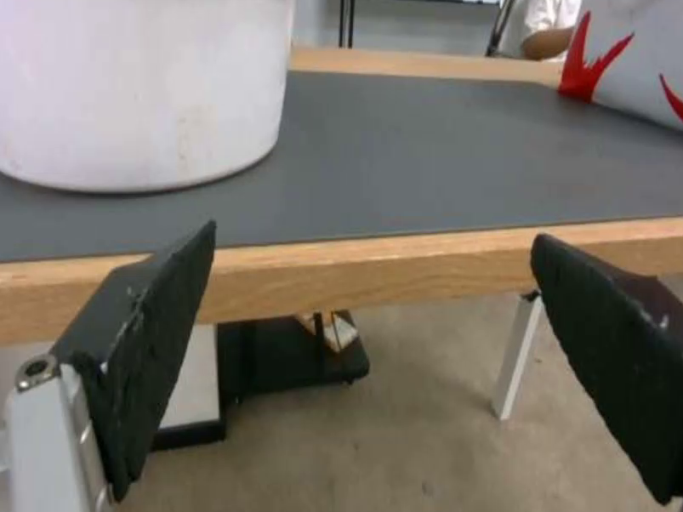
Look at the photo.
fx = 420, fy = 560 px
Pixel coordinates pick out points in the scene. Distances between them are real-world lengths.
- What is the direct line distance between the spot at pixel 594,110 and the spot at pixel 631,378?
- 53.8 centimeters
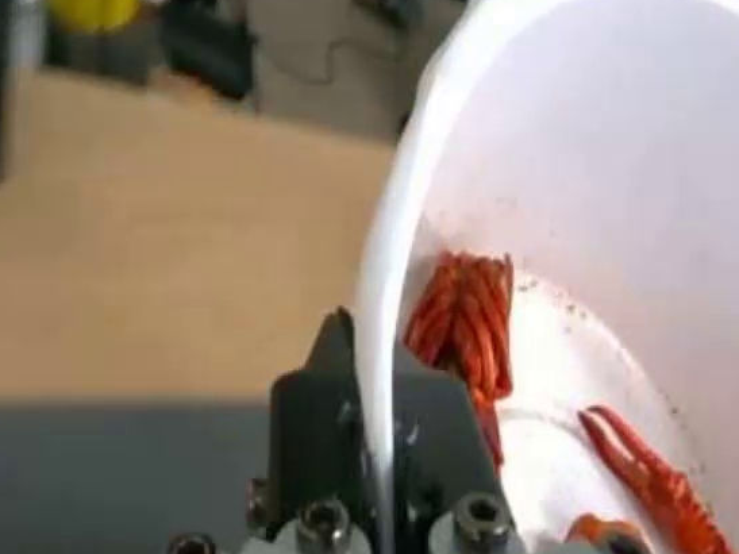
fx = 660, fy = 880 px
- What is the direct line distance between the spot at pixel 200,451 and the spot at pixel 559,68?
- 31.2 centimeters
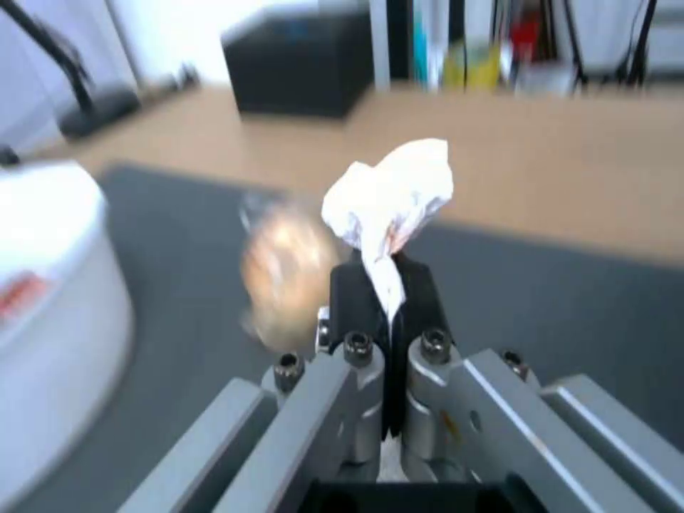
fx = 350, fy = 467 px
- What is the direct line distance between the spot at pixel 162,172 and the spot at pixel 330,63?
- 26.2 centimeters
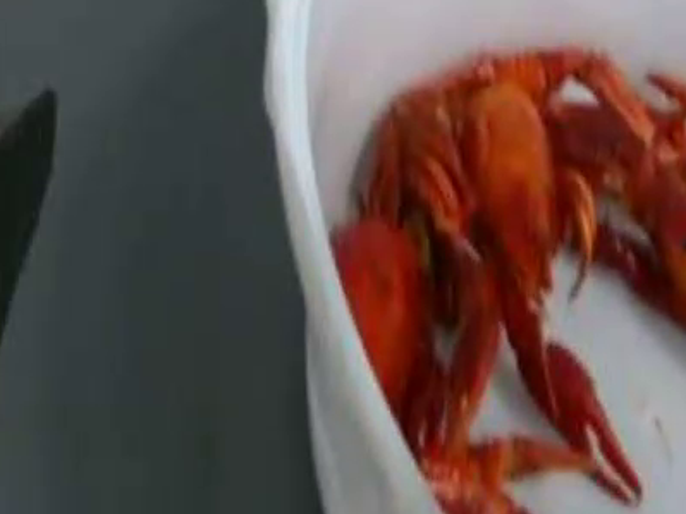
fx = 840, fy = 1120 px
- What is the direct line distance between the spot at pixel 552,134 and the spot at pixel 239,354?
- 11.0 centimeters
